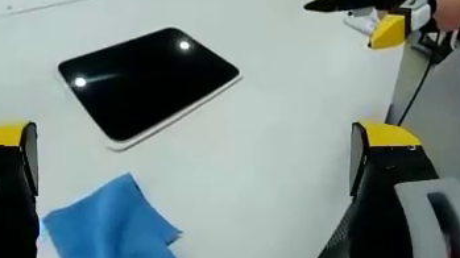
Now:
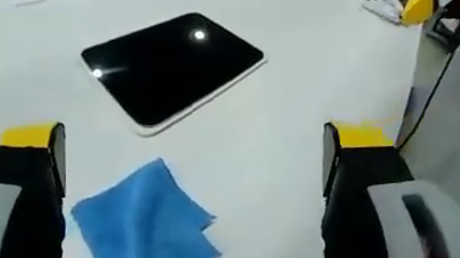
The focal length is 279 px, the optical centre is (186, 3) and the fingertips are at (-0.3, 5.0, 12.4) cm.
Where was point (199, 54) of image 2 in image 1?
[182, 65]
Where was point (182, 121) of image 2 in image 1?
[153, 137]
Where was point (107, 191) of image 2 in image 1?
[77, 203]
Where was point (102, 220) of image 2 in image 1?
[73, 231]
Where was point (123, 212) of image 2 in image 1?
[92, 225]
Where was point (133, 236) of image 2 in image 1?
[102, 248]
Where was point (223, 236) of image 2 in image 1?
[189, 250]
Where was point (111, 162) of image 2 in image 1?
[82, 175]
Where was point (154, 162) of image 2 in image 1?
[123, 177]
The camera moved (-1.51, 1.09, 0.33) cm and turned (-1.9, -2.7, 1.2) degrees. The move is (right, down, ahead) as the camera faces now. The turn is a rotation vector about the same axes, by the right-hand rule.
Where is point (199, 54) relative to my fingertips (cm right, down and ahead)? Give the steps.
In image 1: (182, 65)
Lens distortion: small
Without the rotation = (182, 65) rotated by (1.9, 2.7, -1.2) degrees = (196, 55)
Disparity in x = 196 - 199 = -3 px, too small to triangulate
Estimated depth ≈ 39.2 cm
Right of the camera = (x - centre x) · depth / focal length = (199 - 186) · 39.2 / 279 = 1.8 cm
Down from the camera = (y - centre y) · depth / focal length = (54 - 3) · 39.2 / 279 = 7.2 cm
Offset = (right, down, depth) - fingertips = (1.8, 7.2, 39.2) - (-0.3, 5.0, 12.4) = (2.1, 2.2, 26.8) cm
If I closed now, would that point be between the fingertips? no
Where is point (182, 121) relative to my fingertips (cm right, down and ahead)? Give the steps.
In image 1: (153, 137)
Lens distortion: too large to triangulate
Estimated depth ≈ 28.7 cm
Right of the camera ≈ -0.4 cm
Down from the camera ≈ 13.0 cm
Offset = (right, down, depth) - fingertips = (-0.4, 13.0, 28.7) - (-0.3, 5.0, 12.4) = (-0.1, 8.0, 16.3) cm
If I closed now, would that point be between the fingertips? no
